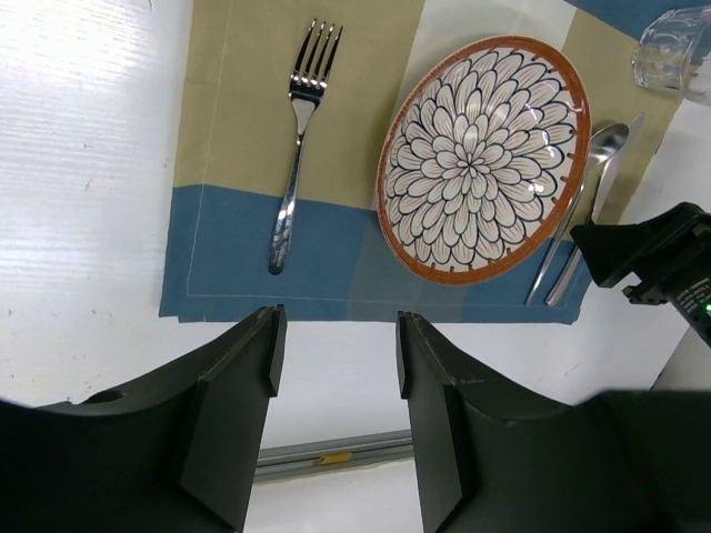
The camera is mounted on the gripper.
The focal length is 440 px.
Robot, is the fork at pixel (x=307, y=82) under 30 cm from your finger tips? yes
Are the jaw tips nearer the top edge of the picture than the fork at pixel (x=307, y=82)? no
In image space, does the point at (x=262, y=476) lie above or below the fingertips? below
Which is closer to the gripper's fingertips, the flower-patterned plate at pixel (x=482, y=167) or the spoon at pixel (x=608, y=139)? flower-patterned plate
